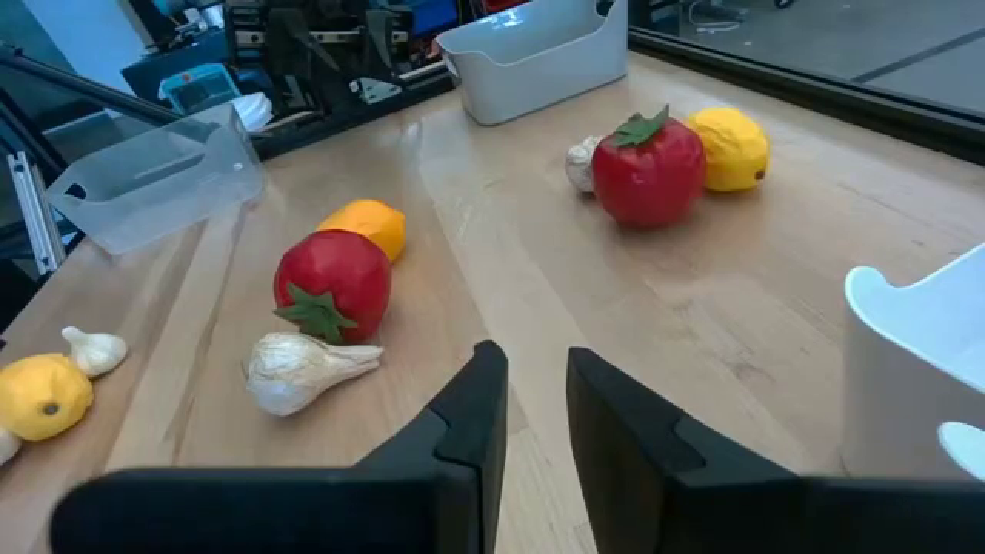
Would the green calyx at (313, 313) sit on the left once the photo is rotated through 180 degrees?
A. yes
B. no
B
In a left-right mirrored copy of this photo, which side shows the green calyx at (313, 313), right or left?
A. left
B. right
B
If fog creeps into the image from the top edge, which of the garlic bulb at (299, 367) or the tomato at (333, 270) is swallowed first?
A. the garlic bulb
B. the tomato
B
